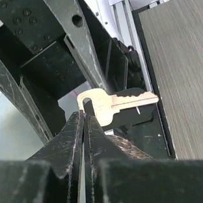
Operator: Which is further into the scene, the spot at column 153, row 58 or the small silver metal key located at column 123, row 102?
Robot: the spot at column 153, row 58
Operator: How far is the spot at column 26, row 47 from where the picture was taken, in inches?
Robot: 7.9 inches
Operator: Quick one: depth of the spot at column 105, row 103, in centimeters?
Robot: 16.1 centimeters
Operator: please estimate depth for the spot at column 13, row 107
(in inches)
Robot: 28.8 inches
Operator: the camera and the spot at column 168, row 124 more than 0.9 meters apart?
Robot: no
